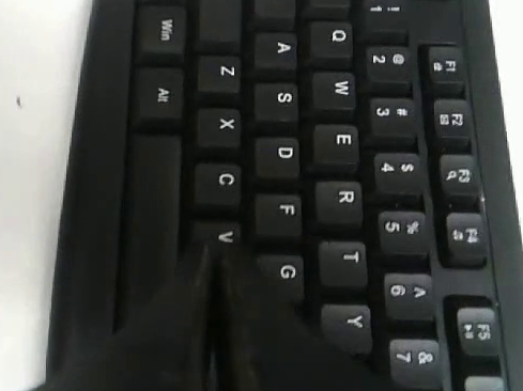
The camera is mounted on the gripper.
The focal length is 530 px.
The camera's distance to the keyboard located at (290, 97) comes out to 174 mm.
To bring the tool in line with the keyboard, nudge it right.
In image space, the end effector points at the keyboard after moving up.
